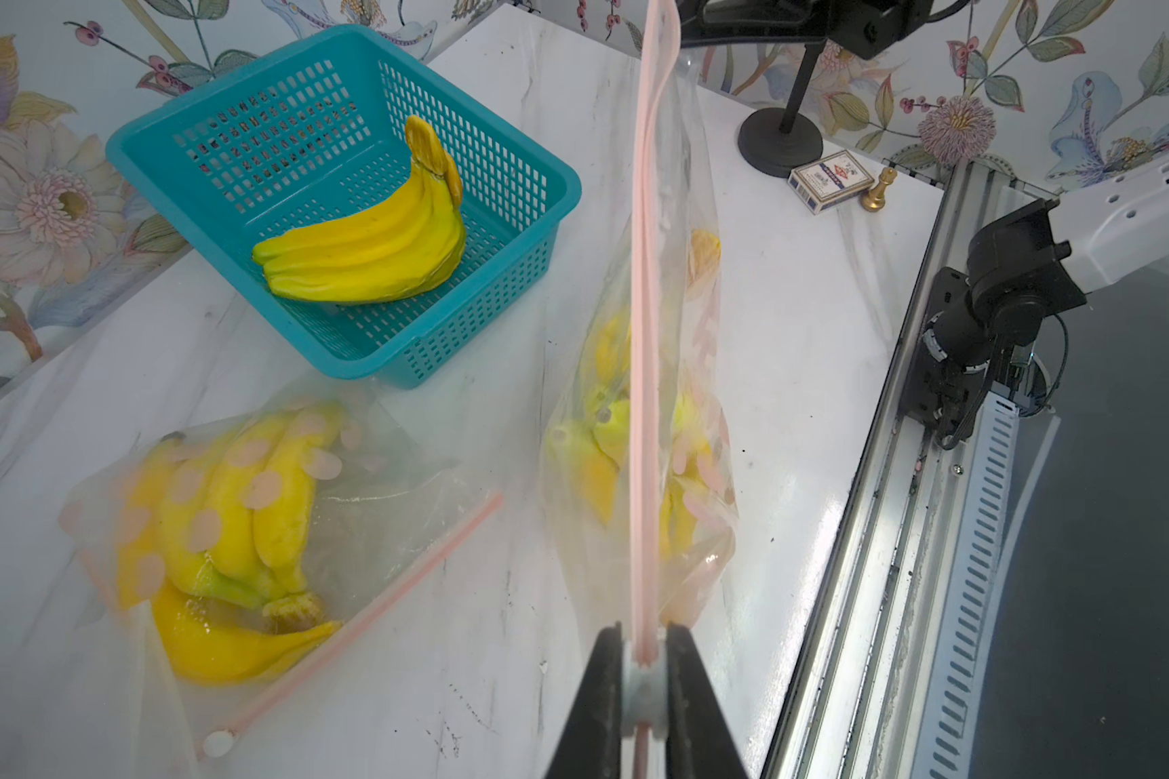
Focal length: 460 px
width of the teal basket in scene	34.0 centimetres
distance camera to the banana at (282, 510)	29.9 centimetres
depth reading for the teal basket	48.6 centimetres
